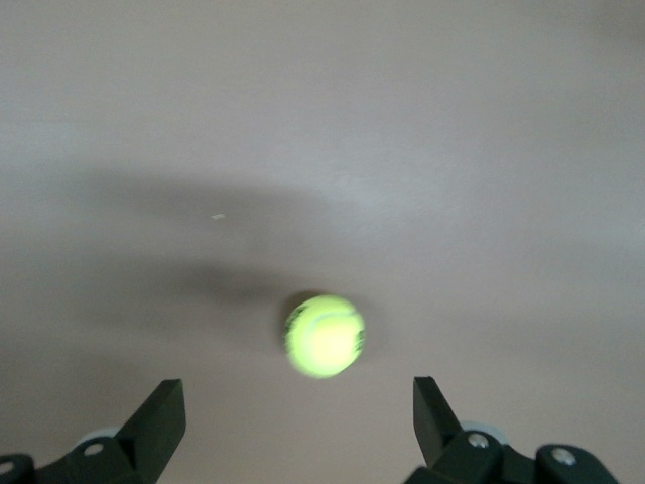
The point at x=613, y=428 sits 42.4 cm from the camera.
The point at x=133, y=375 sits 36.8 cm from the camera.
The point at x=483, y=383 sits 40.4 cm from the camera.
The point at x=216, y=69 sits 34.4 cm from the camera.
